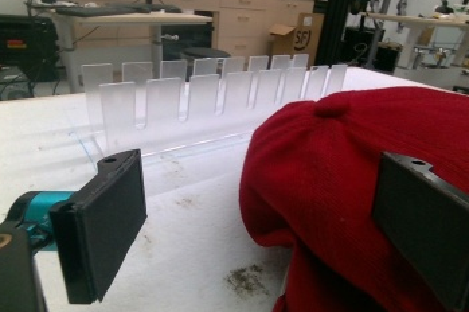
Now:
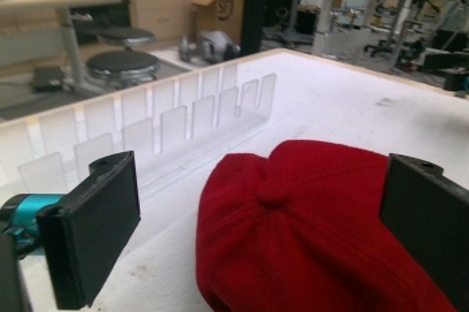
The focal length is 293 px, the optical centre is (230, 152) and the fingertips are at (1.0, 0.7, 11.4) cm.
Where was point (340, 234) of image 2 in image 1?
[403, 138]
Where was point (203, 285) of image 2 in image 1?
[244, 188]
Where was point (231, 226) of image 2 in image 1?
[282, 133]
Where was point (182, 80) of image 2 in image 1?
[252, 59]
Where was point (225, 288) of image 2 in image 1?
[266, 180]
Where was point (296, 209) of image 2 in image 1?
[354, 119]
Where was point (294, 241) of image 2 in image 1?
[349, 144]
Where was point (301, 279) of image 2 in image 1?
[352, 173]
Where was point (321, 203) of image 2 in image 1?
[384, 116]
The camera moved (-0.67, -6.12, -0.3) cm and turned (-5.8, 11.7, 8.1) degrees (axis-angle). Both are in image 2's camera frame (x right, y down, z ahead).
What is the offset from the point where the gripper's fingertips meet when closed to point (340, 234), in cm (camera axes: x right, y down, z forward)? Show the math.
Match in image 1: (403, 138)
Lens distortion: small
With the camera's turn undone = (403, 138) rotated by (5.8, -11.7, -8.1) degrees = (327, 92)
Shift in y = 92 - 234 = -142 px
Pixels from centre = 92 - 152 = -60 px
Depth = (focal length · move down - pixels from centre · move ahead) / shift = (293 · (-6.12) - (-60) · (-0.3)) / (-142) = (-1793.16 - 18) / (-142) = -1811.16 / (-142) = 12.8 cm
Right of the camera = (x - centre x) · depth / focal length = (340 - 230) · 12.8 / 293 = 4.8 cm
Down from the camera = (y - centre y) · depth / focal length = (234 - 152) · 12.8 / 293 = 3.6 cm
Offset = (right, down, depth) - fingertips = (4.8, 3.6, 12.8) - (1.0, 0.7, 11.4) = (3.8, 2.9, 1.4) cm
Between the fingers? no
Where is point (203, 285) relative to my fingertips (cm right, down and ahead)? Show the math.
Match in image 1: (244, 188)
Lens distortion: small
With the camera's turn undone = (244, 188) rotated by (5.8, -11.7, -8.1) degrees = (187, 160)
Shift in y = 160 - 285 = -125 px
Pixels from centre = 160 - 152 = 8 px
Depth = (focal length · move down - pixels from centre · move ahead) / shift = (293 · (-6.12) - 8 · (-0.3)) / (-125) = (-1793.16 - (-2.4)) / (-125) = -1790.76 / (-125) = 14.3 cm
Right of the camera = (x - centre x) · depth / focal length = (203 - 230) · 14.3 / 293 = -1.3 cm
Down from the camera = (y - centre y) · depth / focal length = (285 - 152) · 14.3 / 293 = 6.5 cm
Offset = (right, down, depth) - fingertips = (-1.3, 6.5, 14.3) - (1.0, 0.7, 11.4) = (-2.3, 5.8, 2.9) cm
Between the fingers? no
